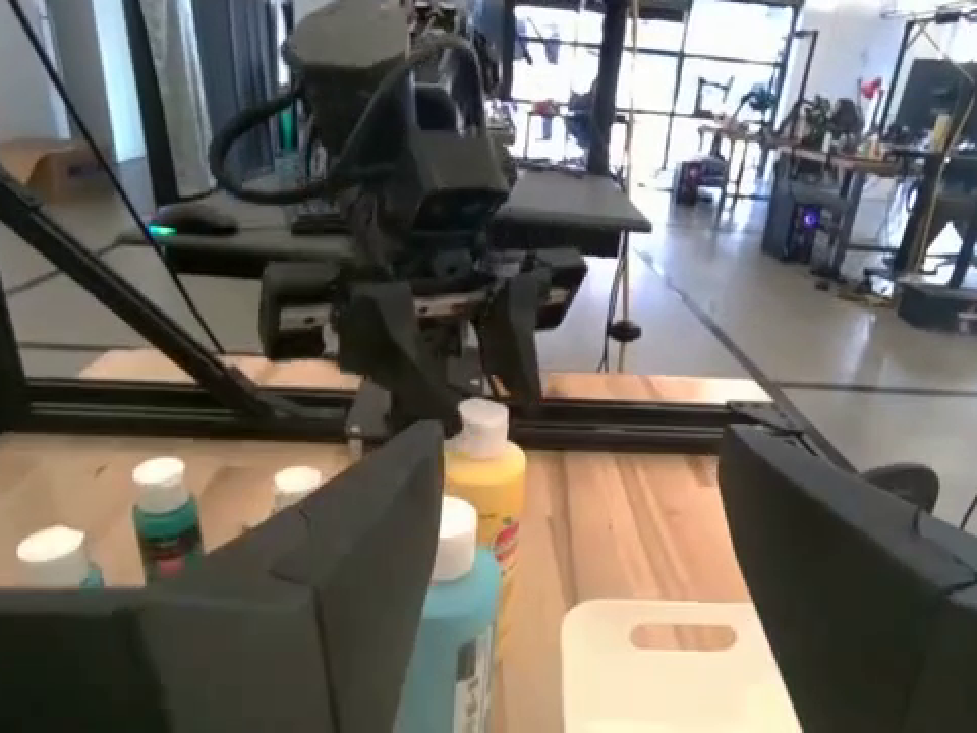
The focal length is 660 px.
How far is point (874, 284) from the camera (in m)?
4.317
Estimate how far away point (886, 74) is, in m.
4.421
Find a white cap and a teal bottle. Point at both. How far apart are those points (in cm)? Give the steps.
White cap: pixel (456, 548), depth ≈ 24.8 cm
Teal bottle: pixel (165, 518), depth ≈ 37.2 cm
Offset across the image ≈ 18.0 cm
Depth offset = 37.2 − 24.8 = 12.4 cm
Straight-line distance = √(offset across the image² + depth offset²) = √(18.0² + 12.4²) = 21.9 cm
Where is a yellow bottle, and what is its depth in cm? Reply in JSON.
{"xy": [483, 457], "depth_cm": 32.9}
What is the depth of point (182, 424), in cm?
58.4
